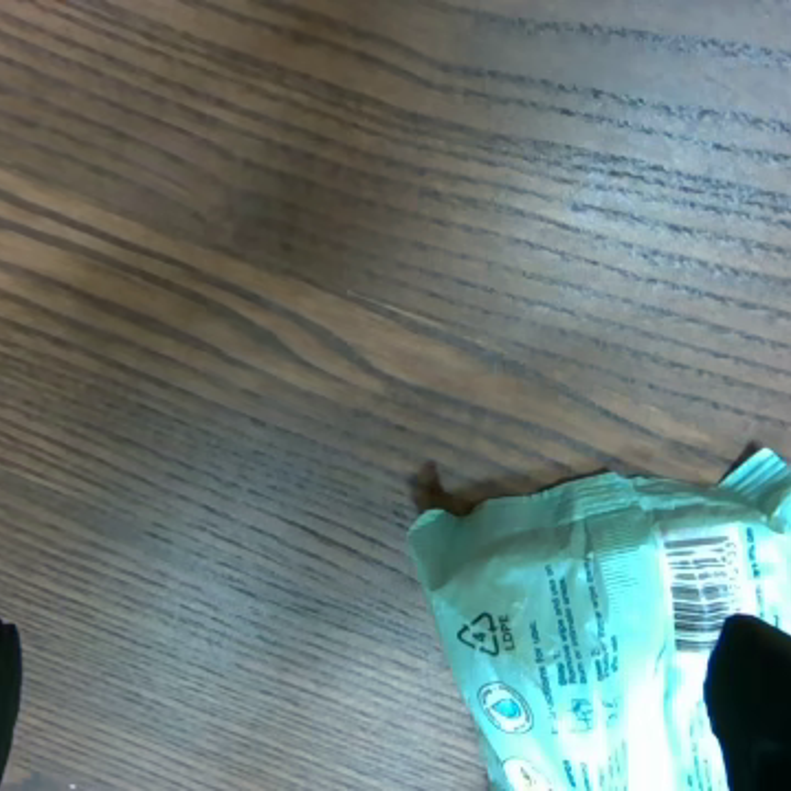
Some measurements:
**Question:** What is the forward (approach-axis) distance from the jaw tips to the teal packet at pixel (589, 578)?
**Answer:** 1.7 inches

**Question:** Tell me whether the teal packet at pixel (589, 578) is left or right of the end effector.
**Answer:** right

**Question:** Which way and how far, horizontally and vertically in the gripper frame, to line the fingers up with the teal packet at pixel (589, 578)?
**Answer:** 2.0 inches to the right and 1.0 inches down

